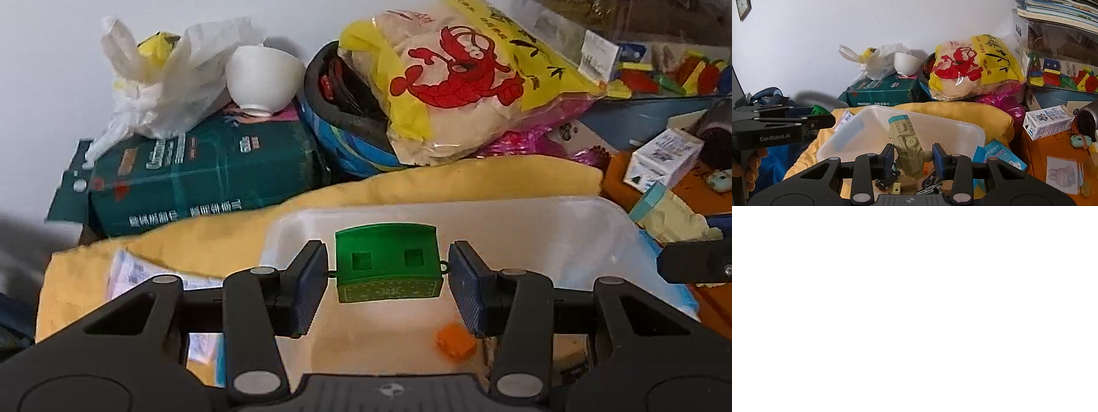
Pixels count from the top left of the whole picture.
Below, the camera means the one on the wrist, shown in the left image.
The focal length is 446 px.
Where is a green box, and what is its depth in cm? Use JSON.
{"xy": [197, 175], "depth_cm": 43.6}
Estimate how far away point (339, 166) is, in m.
0.540
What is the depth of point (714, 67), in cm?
47.6
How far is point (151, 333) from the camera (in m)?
0.068
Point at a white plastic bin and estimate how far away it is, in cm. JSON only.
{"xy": [567, 223], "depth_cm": 33.0}
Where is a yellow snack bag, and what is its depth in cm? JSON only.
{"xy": [460, 74], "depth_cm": 42.6}
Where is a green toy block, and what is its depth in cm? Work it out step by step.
Pixel: (388, 264)
Opposite edges: (335, 265), (440, 258)
Span in the image = sqrt((440 - 335)^2 + (265 - 258)^2) = 105 px
True span: about 3.5 cm
Depth = focal length * true span / span in the image = 446 * 3.5 / 105 = 14.9 cm
